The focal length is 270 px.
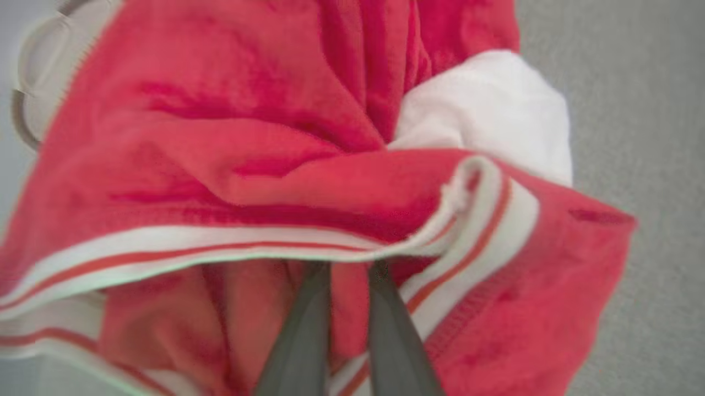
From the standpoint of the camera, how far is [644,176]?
0.125m

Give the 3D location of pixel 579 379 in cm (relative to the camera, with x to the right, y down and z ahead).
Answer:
(10.1, 8.6, 11.4)

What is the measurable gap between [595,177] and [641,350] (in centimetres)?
8.3

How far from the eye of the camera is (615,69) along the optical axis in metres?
0.133

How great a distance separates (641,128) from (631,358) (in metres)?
0.111

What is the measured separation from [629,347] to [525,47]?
0.152 meters

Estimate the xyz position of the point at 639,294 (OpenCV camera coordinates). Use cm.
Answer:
(13.3, 5.0, 11.8)

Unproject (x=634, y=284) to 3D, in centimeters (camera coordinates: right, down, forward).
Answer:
(13.1, 4.5, 11.9)

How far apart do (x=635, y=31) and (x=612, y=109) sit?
5.2cm

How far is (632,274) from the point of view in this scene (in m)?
0.119

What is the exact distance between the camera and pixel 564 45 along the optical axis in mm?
135

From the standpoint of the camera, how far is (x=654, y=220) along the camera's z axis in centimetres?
12.3

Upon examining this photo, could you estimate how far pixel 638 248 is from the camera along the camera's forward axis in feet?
0.396

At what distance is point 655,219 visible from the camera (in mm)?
123

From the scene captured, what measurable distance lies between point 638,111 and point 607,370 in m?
0.126

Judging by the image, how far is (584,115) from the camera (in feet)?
0.425

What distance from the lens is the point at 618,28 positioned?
13.7cm

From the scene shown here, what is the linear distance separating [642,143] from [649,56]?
0.168 feet
